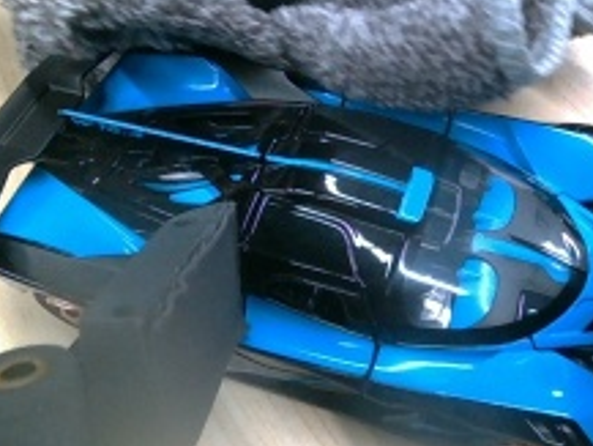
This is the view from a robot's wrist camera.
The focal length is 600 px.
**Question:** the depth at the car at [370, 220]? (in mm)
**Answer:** 101 millimetres

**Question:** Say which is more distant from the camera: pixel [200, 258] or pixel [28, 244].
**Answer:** pixel [28, 244]

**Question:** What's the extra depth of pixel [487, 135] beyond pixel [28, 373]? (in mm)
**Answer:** 52 millimetres

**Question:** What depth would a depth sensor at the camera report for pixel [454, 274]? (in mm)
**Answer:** 101 millimetres

